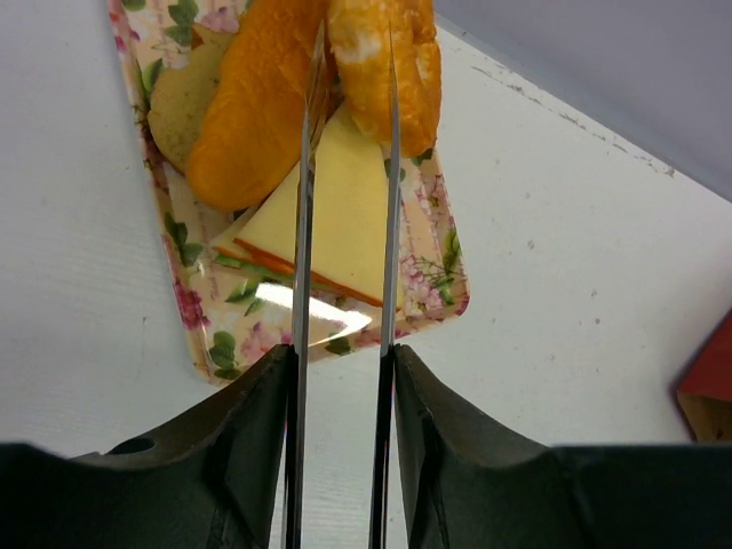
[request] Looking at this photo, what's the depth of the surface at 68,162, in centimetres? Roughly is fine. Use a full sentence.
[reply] From the viewpoint of this photo, the surface at 68,162 is 27 centimetres away.
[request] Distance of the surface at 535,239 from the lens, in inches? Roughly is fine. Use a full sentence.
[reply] From the lens, the surface at 535,239 is about 16 inches away.
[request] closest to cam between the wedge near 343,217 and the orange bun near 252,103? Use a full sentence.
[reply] Measured from the camera, the closer of the wedge near 343,217 and the orange bun near 252,103 is the orange bun.
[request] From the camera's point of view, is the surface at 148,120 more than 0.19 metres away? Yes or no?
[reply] yes
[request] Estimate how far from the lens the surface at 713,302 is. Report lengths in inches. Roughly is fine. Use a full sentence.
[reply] From where the picture was taken, the surface at 713,302 is about 20 inches away.
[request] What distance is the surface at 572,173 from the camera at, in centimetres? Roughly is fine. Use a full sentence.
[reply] Along the camera's viewing axis, the surface at 572,173 is 44 centimetres out.
